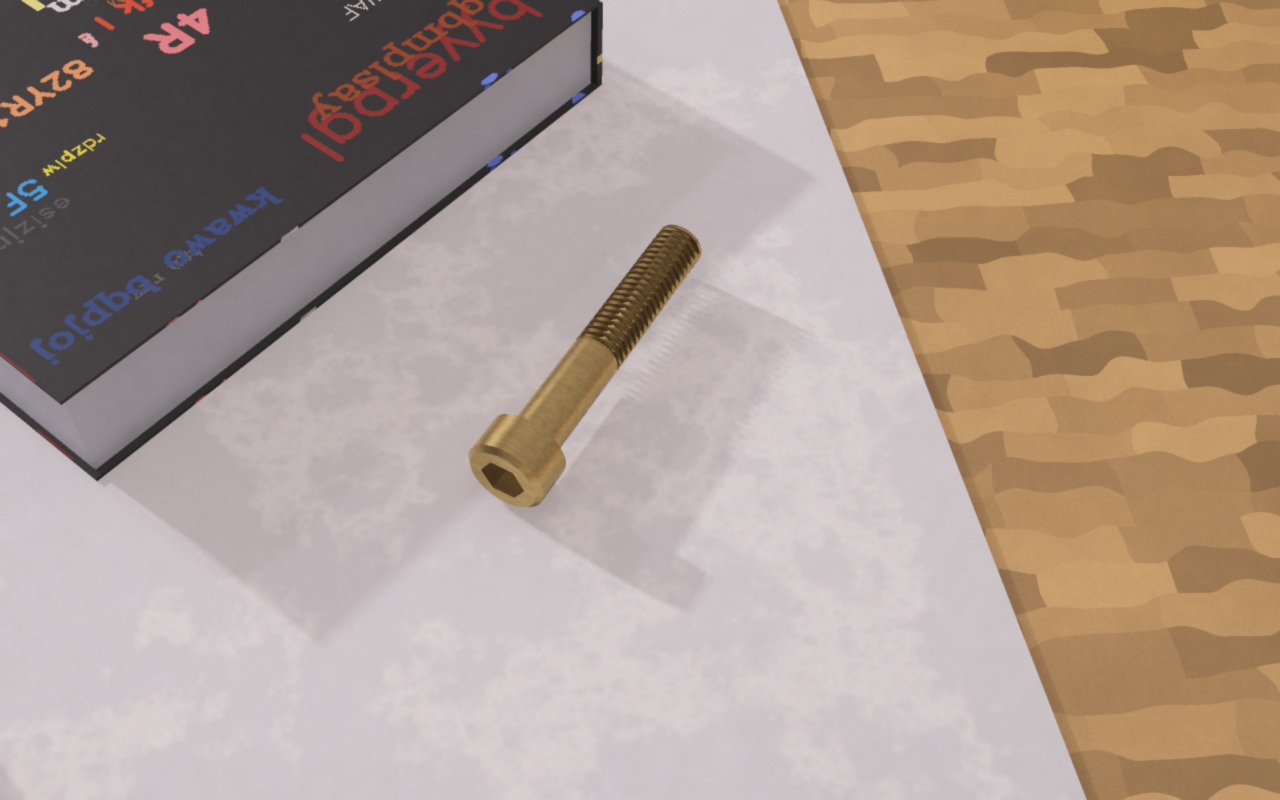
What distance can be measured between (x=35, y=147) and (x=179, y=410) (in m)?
0.072

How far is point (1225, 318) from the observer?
355 millimetres

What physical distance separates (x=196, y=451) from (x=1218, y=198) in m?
0.263

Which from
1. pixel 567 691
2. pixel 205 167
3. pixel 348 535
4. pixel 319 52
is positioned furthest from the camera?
pixel 319 52

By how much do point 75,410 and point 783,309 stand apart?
160 mm

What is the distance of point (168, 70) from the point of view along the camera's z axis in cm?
35.4

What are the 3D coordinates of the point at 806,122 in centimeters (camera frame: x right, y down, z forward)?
(4.5, -7.4, 39.1)

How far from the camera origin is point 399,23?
36.7 cm

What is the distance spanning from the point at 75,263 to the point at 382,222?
7.2cm

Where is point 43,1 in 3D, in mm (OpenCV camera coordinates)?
(-150, -100, 368)

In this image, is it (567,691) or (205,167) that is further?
(205,167)

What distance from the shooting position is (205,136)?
0.340 m

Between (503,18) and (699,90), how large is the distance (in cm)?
5.9

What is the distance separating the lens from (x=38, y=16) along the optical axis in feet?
1.197

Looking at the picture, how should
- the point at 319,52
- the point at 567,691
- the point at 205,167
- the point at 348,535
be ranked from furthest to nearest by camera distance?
the point at 319,52 > the point at 205,167 > the point at 348,535 > the point at 567,691

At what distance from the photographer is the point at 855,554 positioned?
1.012ft

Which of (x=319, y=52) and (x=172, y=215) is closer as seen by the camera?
(x=172, y=215)

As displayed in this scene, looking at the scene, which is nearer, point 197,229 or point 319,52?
point 197,229

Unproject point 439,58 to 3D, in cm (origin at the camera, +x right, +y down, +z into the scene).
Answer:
(-4.9, -8.4, 35.9)

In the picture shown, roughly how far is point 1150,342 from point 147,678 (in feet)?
0.779

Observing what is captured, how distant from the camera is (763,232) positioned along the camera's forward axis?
14.38 inches

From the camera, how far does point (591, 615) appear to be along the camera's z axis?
298mm

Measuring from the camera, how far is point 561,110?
389 mm
